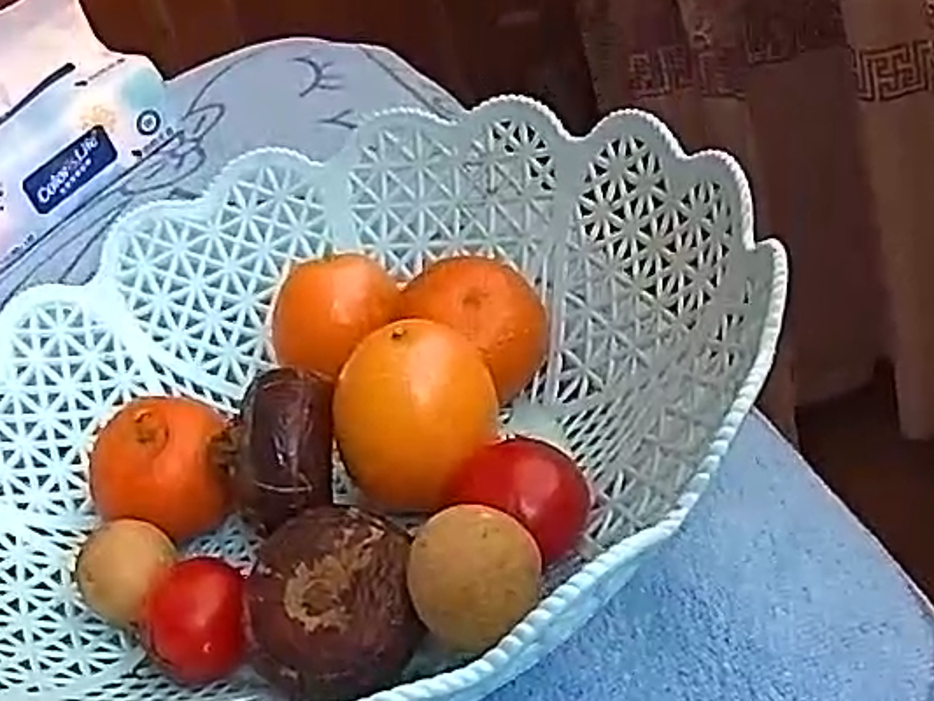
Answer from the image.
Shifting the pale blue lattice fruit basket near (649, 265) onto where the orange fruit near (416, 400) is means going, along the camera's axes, 0.050 m to the left, 0.037 m down and 0.039 m back.
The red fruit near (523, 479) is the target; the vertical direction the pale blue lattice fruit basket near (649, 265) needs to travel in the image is down.
